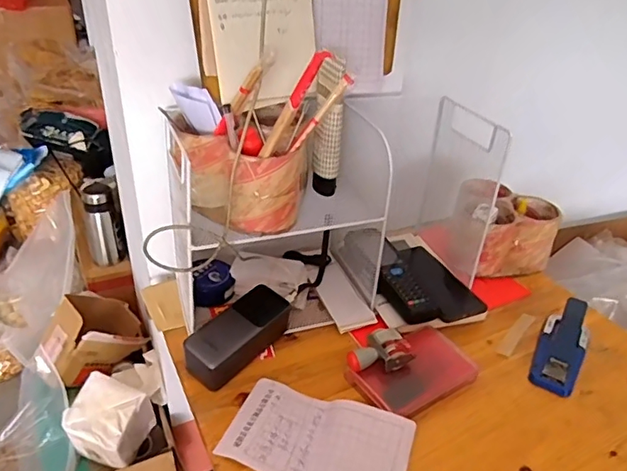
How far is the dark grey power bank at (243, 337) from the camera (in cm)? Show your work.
Edges: (190, 374), (281, 296)
True span across the line of sight ≈ 14.0 cm
Span in the image = √((281 - 190)² + (374 - 296)²) = 120 px
Focal length ≈ 520 px
Distance = focal length · true span / span in the image = 520 · 14.0 / 120 = 60.7 cm
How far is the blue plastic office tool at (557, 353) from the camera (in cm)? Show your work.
Edges: (577, 298), (547, 390)
True span across the line of sight ≈ 12.0 cm
Span in the image = √((577 - 547)² + (390 - 298)²) = 97 px
Distance = focal length · true span / span in the image = 520 · 12.0 / 97 = 64.3 cm
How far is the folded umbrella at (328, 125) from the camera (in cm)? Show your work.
Edges: (334, 54), (324, 196)
True span across the line of sight ≈ 16.9 cm
Span in the image = √((334 - 324)² + (196 - 54)²) = 142 px
Distance = focal length · true span / span in the image = 520 · 16.9 / 142 = 61.9 cm
